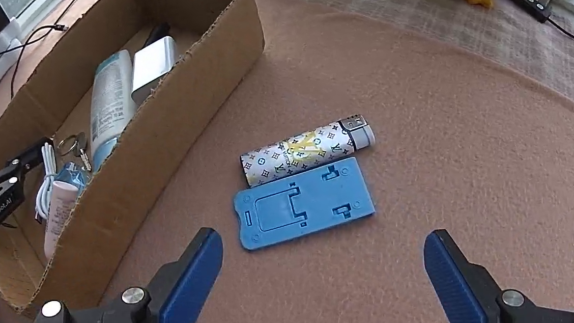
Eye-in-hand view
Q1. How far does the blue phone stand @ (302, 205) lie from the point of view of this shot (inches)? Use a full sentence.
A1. Along the camera's viewing axis, the blue phone stand @ (302, 205) is 6.9 inches out.

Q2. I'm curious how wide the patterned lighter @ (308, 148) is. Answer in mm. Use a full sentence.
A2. The patterned lighter @ (308, 148) is approximately 23 millimetres in width.

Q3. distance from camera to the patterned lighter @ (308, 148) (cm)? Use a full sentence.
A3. The range from the camera to the patterned lighter @ (308, 148) is 18.8 centimetres.

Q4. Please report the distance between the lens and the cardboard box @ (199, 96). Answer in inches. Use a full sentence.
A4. Looking through the camera, the cardboard box @ (199, 96) is about 7.2 inches away.

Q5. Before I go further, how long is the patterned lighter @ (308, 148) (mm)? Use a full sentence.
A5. In the real world, the longest dimension of the patterned lighter @ (308, 148) is about 82 millimetres.

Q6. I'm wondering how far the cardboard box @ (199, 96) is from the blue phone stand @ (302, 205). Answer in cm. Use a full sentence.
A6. Between the blue phone stand @ (302, 205) and the cardboard box @ (199, 96), the distance is 9.2 centimetres.

